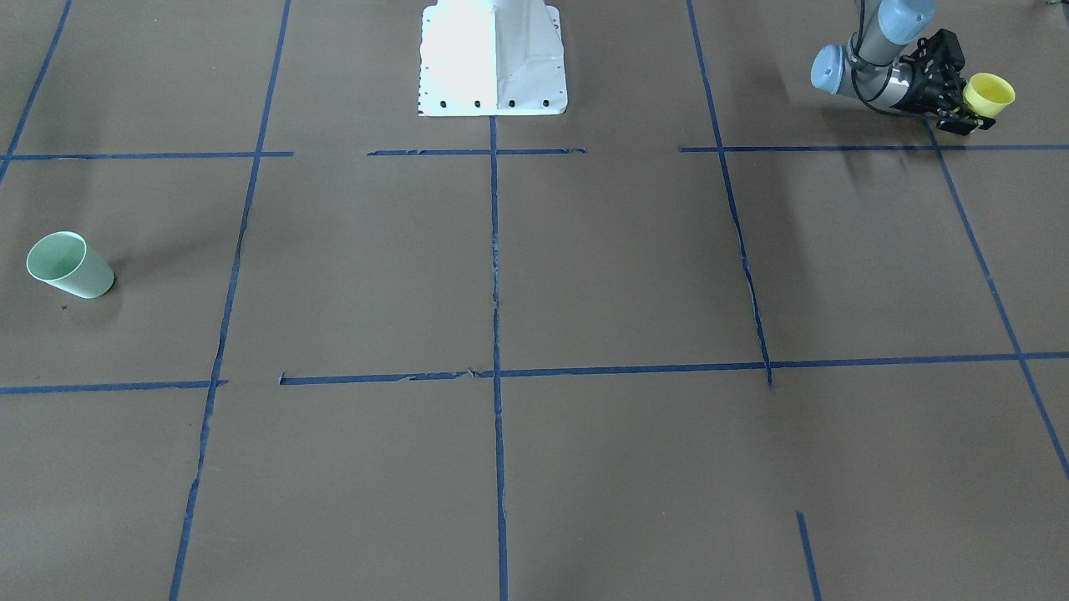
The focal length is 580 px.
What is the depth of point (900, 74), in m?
0.973
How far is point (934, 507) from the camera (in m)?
0.784
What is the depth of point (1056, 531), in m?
0.780
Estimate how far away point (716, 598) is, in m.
0.727
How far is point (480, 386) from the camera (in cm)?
82.8
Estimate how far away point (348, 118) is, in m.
1.012
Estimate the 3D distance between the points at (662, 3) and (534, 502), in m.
1.000
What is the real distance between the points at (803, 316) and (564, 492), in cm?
45.8
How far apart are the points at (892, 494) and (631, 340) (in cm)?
40.7
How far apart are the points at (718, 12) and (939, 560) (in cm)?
102.9
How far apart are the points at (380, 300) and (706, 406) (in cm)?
50.6
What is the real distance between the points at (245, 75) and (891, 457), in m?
1.219
